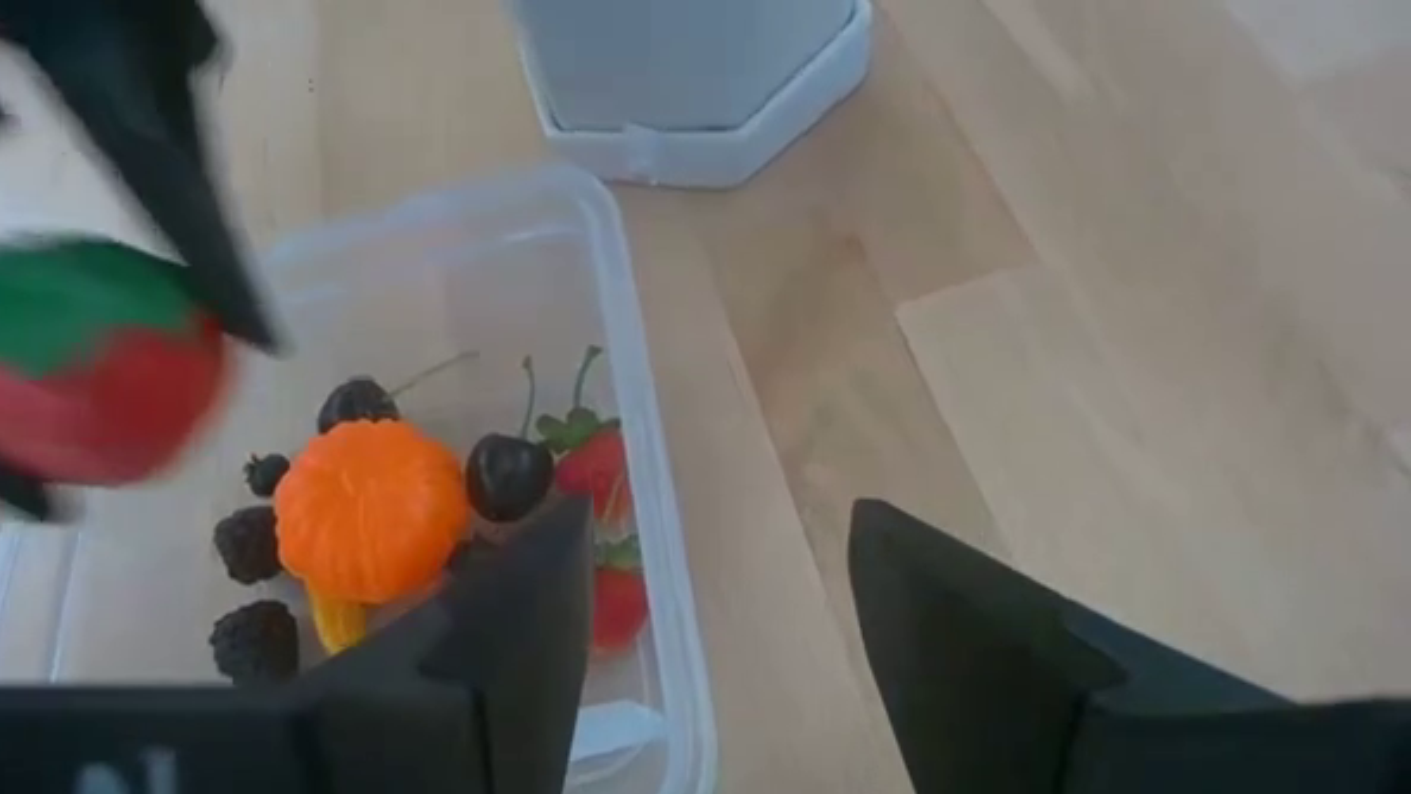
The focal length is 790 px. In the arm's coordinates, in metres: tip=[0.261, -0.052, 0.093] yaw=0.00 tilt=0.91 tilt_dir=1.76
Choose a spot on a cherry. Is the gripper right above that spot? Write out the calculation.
Cherry: pixel (509, 471)
Going straight down, the gripper lands at: (787, 700)
Error right in the picture ≈ -0.067 m
Error up in the picture ≈ 0.057 m
Picture right, in the arm's axes = (cos(yaw), sin(yaw)) = (cos(0.00), sin(0.00)) = (1.000, 0.000)
Picture up, in the arm's axes = (-sin(yaw), cos(yaw)) = (0.000, 1.000)
Move = error right × picture right + error up × picture up = -0.067 × (1.000, 0.000) + 0.057 × (0.000, 1.000) = (-0.067, 0.057) m
New position = tip + move = (0.261, -0.052) + (-0.067, 0.057) = (0.194, 0.005) m
Distance to move = √((-0.067)² + 0.057²) = 0.088 m
Lined up (within 0.02 m)? 0.088 ≥ 0.02, so no
